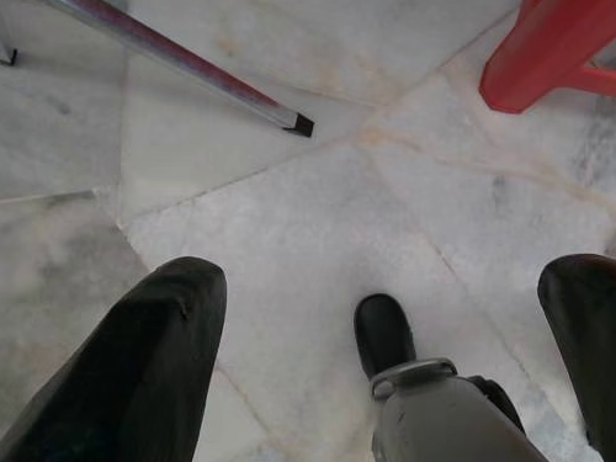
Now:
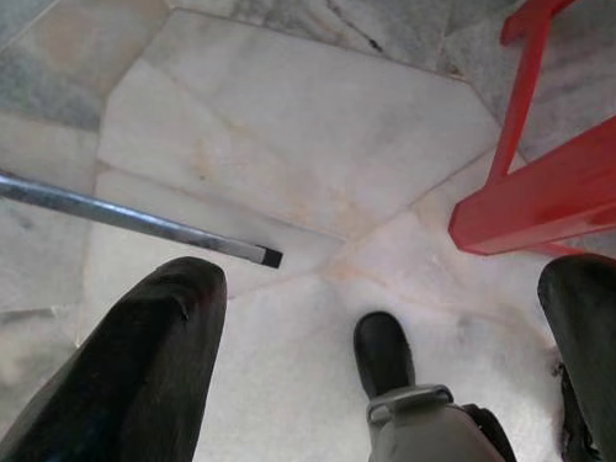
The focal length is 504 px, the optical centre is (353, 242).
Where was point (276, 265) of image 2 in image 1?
[308, 134]
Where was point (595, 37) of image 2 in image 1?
out of view
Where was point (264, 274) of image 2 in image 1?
[296, 144]
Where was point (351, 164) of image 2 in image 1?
[377, 31]
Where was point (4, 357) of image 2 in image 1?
[51, 239]
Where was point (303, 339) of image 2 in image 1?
[339, 207]
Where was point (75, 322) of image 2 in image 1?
[115, 202]
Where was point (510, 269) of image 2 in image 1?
[544, 126]
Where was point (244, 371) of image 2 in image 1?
[282, 241]
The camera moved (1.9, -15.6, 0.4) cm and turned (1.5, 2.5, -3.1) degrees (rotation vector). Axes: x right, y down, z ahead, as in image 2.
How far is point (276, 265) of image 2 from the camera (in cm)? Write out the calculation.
Same point in image 1: (308, 134)
Lens distortion: small
With the camera's turn undone = (308, 134) rotated by (-1.5, -2.5, 3.1) degrees = (292, 144)
Shift in y = 144 − 265 = -121 px
Pixels from centre = 144 − 242 = -98 px
Depth = (focal length × move down − pixels from centre × move ahead) ÷ shift = (504 × (-15.6) − (-98) × 0.4) ÷ (-121) = (-7862.4 − (-39.2)) ÷ (-121) = -7823.2 ÷ (-121) = 64.7 cm
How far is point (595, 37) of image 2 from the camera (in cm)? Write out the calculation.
Same point in image 1: out of view, so can't triangulate
Estimated depth ≈ 67.7 cm
